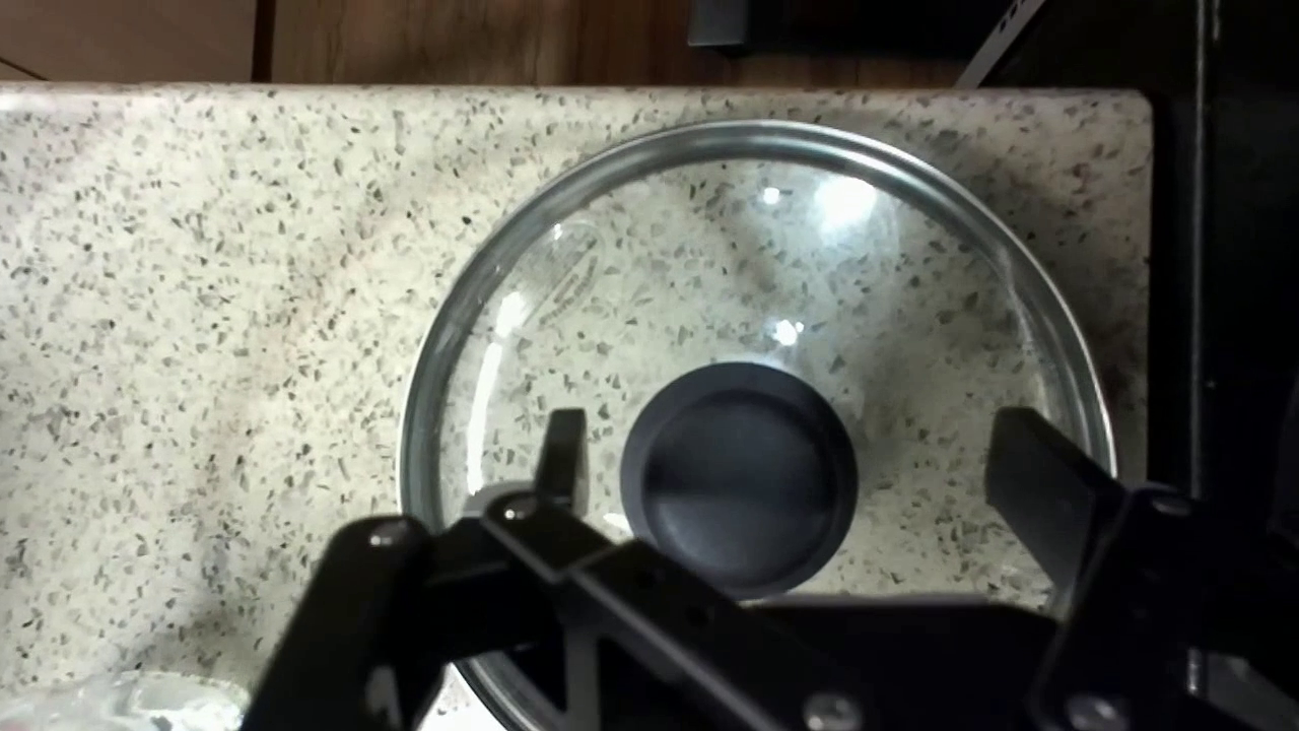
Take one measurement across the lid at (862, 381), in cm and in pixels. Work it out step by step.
Real span ≈ 18.3 cm
Edges: (455, 287), (1110, 439)
Apparent span = √((1110 − 455)² + (439 − 287)²) = 672 px
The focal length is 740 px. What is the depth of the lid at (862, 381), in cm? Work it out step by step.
Depth = focal length × real span ÷ apparent span = 740 × 18.3 ÷ 672 = 20.2 cm
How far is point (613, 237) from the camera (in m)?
0.220
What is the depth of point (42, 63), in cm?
74.4
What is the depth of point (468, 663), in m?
0.207
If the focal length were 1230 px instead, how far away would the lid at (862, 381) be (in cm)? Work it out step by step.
Depth = focal length × real span ÷ apparent span = 1230 × 18.3 ÷ 672 = 33.5 cm
